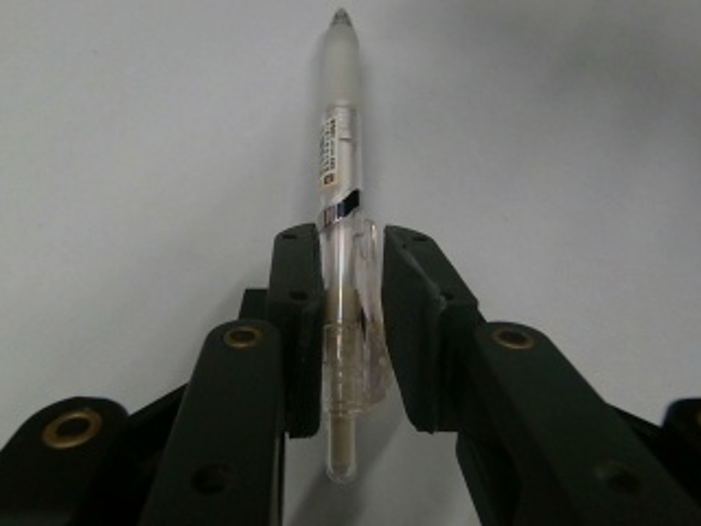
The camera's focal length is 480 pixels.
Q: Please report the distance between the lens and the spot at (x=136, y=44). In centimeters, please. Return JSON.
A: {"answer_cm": 15.9}
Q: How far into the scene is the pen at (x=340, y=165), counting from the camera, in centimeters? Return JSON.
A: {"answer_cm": 11.5}
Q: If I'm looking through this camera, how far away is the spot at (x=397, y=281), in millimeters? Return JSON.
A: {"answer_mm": 94}
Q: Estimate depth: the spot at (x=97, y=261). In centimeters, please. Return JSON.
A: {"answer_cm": 11.7}
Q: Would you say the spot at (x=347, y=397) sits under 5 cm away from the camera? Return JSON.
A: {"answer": false}
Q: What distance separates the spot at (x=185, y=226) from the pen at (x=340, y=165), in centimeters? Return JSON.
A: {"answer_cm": 4.6}
